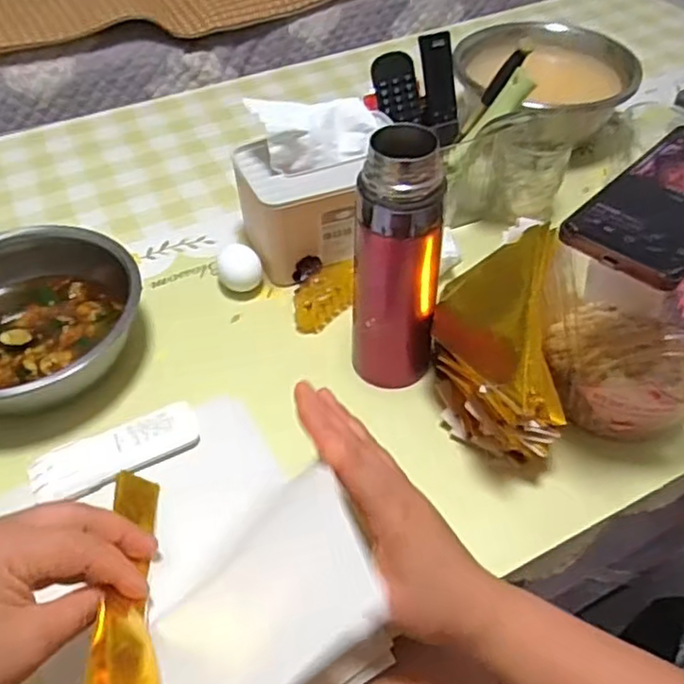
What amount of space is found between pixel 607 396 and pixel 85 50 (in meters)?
1.170

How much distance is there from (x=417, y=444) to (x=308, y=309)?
162 millimetres

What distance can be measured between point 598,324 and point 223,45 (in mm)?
1094

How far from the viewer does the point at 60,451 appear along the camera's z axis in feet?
1.681

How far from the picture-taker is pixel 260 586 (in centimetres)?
32.4

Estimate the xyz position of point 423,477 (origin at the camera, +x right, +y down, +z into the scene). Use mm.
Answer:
(65, 107, 521)

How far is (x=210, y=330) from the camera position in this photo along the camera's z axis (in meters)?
0.620

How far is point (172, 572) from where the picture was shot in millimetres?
382

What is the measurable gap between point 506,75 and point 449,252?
179 mm

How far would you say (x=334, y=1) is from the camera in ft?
4.623

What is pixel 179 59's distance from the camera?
1307 mm

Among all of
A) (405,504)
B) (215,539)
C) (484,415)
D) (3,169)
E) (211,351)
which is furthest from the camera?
(3,169)

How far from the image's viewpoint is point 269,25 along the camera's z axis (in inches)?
53.72

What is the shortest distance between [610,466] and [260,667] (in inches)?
12.82

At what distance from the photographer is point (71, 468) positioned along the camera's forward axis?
50.0 centimetres

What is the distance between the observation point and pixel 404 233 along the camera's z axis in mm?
458

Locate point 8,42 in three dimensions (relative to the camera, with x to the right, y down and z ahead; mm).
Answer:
(-599, -537, 1180)

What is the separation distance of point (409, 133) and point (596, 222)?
0.130 metres

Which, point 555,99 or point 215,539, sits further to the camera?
point 555,99

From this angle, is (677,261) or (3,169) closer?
(677,261)

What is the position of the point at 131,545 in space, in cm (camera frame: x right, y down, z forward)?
(-11.8, 11.4, 36.9)

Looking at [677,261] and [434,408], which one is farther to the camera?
[434,408]

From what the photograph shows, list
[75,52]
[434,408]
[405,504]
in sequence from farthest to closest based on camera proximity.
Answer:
[75,52]
[434,408]
[405,504]
